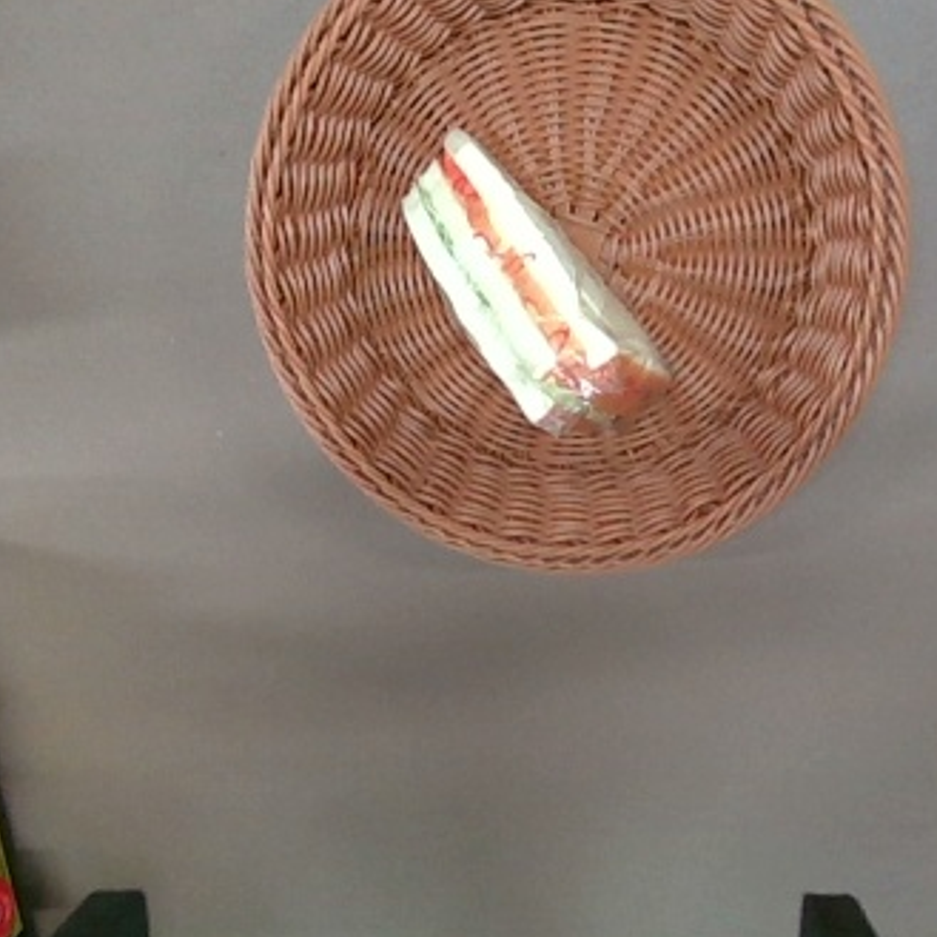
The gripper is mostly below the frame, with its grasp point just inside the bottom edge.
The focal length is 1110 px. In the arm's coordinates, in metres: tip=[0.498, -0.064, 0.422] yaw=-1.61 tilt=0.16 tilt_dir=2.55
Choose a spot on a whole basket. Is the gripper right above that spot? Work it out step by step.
Whole basket: pixel (357, 371)
Where the gripper would land: (603, 419)
Offset right in the image ≈ -0.119 m
Offset up in the image ≈ 0.025 m
Image right, in the arm's axes = (cos(yaw), sin(yaw)) = (cos(-1.61), sin(-1.61)) = (-0.039, -0.999)
Image up, in the arm's axes = (-sin(yaw), cos(yaw)) = (0.999, -0.039)
Move = offset right * image right + offset up * image up = -0.119 * (-0.039, -0.999) + 0.025 * (0.999, -0.039) = (0.030, 0.118) m
Goal = tip + move = (0.498, -0.064) + (0.030, 0.118) = (0.528, 0.054) m
Distance to move = sqrt(0.030^2 + 0.118^2) = 0.122 m
Lined up (within 0.02 m)? 0.122 >= 0.02, so no
